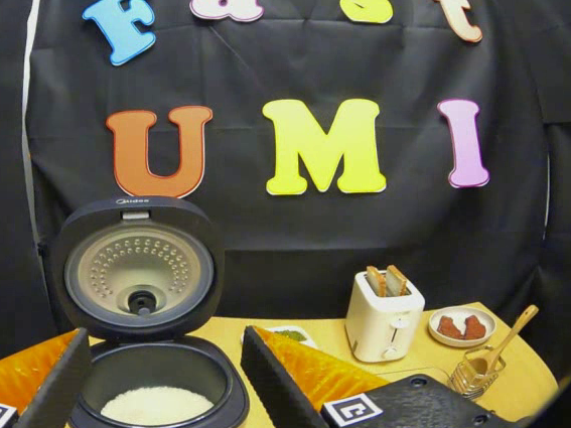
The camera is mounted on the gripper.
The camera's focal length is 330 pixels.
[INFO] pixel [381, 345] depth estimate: 55.3 centimeters.
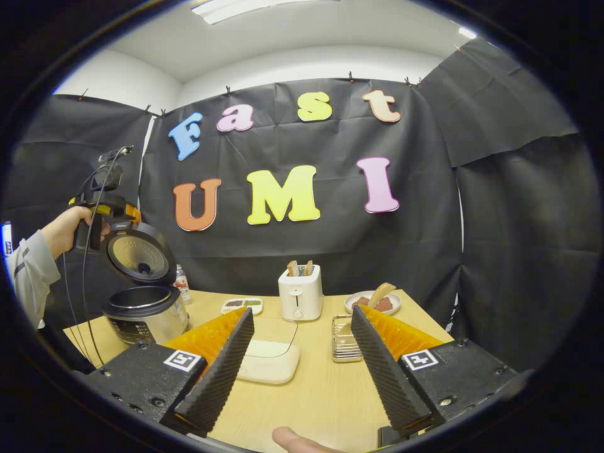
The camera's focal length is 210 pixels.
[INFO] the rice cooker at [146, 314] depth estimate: 33.1 centimeters.
